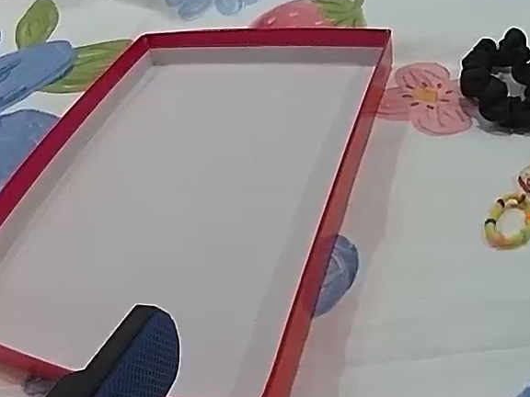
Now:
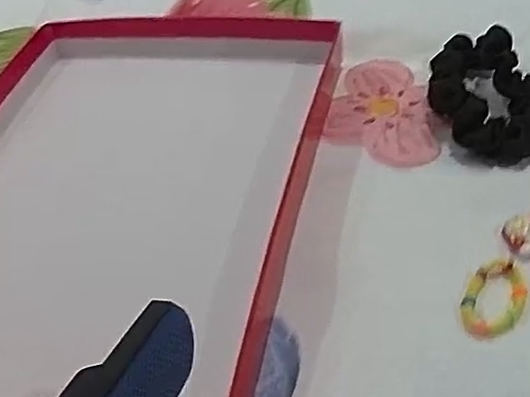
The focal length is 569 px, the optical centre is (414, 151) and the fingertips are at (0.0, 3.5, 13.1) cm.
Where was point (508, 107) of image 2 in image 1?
[524, 90]
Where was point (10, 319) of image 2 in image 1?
[113, 251]
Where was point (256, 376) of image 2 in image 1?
[323, 273]
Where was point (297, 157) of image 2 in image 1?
[355, 130]
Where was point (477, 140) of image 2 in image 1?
[499, 113]
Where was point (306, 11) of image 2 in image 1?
[362, 24]
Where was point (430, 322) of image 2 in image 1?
[460, 237]
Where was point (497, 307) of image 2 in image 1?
[513, 227]
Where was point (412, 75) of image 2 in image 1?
[449, 73]
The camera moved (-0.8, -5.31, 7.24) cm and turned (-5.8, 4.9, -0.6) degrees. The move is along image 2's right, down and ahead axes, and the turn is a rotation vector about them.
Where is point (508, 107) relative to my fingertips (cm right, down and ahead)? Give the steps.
Match in image 1: (524, 90)
Lens distortion: small
Without the rotation = (524, 90) rotated by (5.8, -4.9, 0.6) degrees = (476, 33)
Disparity in y = 33 − 107 = -74 px
Pixels from centre = 33 − 151 = -118 px
Depth = (focal length × move down − pixels from centre × move ahead) / disparity = (569 × (-5.31) − (-118) × 7.24) / (-74) = (-3021.39 − (-854.32)) / (-74) = -2167.07 / (-74) = 29.3 cm
Right of the camera = (x − centre x) × depth / focal length = (508 − 414) × 29.3 / 569 = 4.8 cm
Down from the camera = (y − centre y) × depth / focal length = (107 − 151) × 29.3 / 569 = -2.3 cm
From the fingertips = (right, down, depth) − fingertips = (4.8, -2.3, 29.3) − (0.0, 3.5, 13.1) = (4.8, -5.8, 16.2) cm
Between the fingers? no
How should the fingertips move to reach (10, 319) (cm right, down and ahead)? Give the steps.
Match in image 1: (113, 251)
Lens distortion: too large to triangulate
Depth ≈ 20.0 cm
Right of the camera ≈ -18.2 cm
Down from the camera ≈ 7.6 cm
From the fingertips = (right, down, depth) − fingertips = (-18.2, 7.6, 20.0) − (0.0, 3.5, 13.1) = (-18.2, 4.1, 6.9) cm
Between the fingers? no
